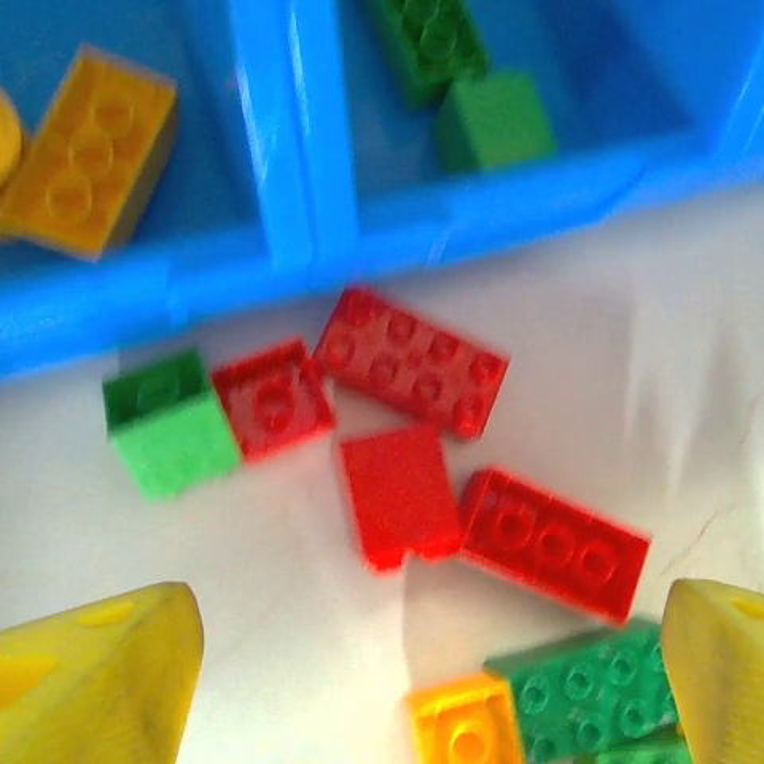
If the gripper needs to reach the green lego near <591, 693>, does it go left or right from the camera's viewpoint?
Right
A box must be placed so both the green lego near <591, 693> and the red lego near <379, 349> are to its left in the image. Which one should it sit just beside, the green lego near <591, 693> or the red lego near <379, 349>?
The green lego
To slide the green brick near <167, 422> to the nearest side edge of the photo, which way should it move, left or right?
Left
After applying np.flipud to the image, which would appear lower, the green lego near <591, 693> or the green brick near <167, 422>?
The green brick
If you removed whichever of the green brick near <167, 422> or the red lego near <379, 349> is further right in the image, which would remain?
The green brick
